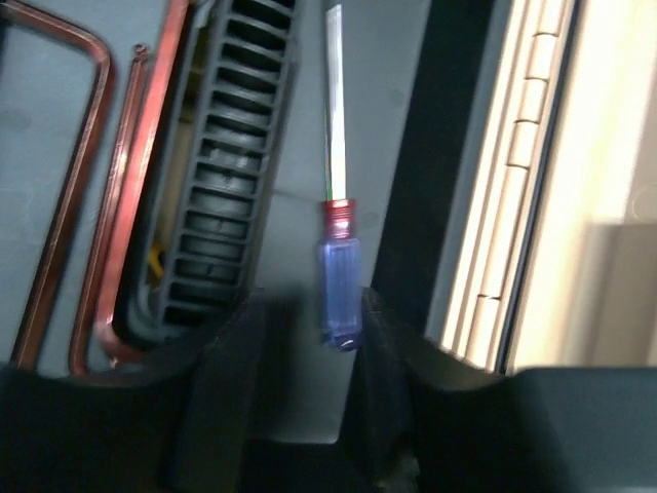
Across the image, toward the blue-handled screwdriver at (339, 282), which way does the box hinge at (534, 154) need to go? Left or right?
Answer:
left
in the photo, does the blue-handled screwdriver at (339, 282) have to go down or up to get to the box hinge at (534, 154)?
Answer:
up
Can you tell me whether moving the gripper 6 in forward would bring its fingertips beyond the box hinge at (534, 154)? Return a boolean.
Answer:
true
